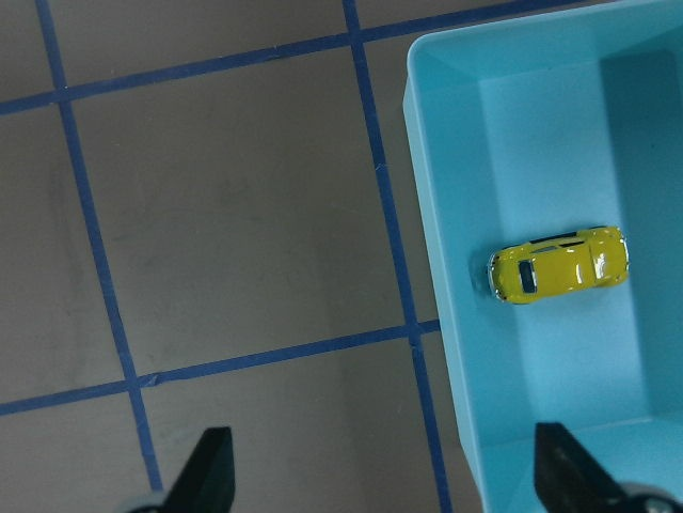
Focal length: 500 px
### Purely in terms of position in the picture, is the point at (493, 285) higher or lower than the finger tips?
In the picture, the point at (493, 285) appears higher than the finger tips.

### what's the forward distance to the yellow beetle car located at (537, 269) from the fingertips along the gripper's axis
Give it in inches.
The yellow beetle car located at (537, 269) is 8.4 inches ahead.

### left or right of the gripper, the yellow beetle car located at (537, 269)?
Right for the yellow beetle car located at (537, 269).

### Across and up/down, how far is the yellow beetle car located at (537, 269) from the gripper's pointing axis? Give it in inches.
To line the gripper up with the yellow beetle car located at (537, 269) in its own frame, it should move 5.2 inches to the right and 1.0 inches up.

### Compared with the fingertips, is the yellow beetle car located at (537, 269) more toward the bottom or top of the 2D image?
The yellow beetle car located at (537, 269) is closer to the top edge than the fingertips.

